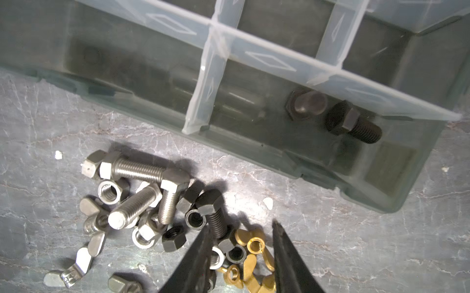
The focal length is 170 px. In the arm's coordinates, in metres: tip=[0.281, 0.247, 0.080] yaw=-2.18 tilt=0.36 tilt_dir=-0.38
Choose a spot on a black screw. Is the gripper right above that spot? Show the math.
Black screw: pixel (213, 213)
Going straight down, the gripper lands at: (245, 186)
Error right in the image ≈ -0.029 m
Error up in the image ≈ -0.018 m
Image right, in the arm's axes = (cos(yaw), sin(yaw)) = (cos(-2.18), sin(-2.18)) = (-0.572, -0.820)
Image up, in the arm's axes = (-sin(yaw), cos(yaw)) = (0.820, -0.572)
Move = error right × image right + error up × image up = -0.029 × (-0.572, -0.820) + (-0.018) × (0.820, -0.572) = (0.002, 0.034) m
Target = tip + move = (0.281, 0.247) + (0.002, 0.034) = (0.283, 0.281) m
Distance to move = √(0.002² + 0.034²) = 0.034 m
Lined up (within 0.02 m)? 0.034 ≥ 0.02, so no
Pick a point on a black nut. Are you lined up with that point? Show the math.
Black nut: pixel (174, 239)
Going straight down, the gripper lands at: (245, 186)
Error right in the image ≈ -0.067 m
Error up in the image ≈ -0.043 m
Image right, in the arm's axes = (cos(yaw), sin(yaw)) = (cos(-2.18), sin(-2.18)) = (-0.572, -0.820)
Image up, in the arm's axes = (-sin(yaw), cos(yaw)) = (0.820, -0.572)
Move = error right × image right + error up × image up = -0.067 × (-0.572, -0.820) + (-0.043) × (0.820, -0.572) = (0.003, 0.080) m
Target = tip + move = (0.281, 0.247) + (0.003, 0.080) = (0.284, 0.327) m
Distance to move = √(0.003² + 0.080²) = 0.080 m
Lined up (within 0.02 m)? 0.080 ≥ 0.02, so no
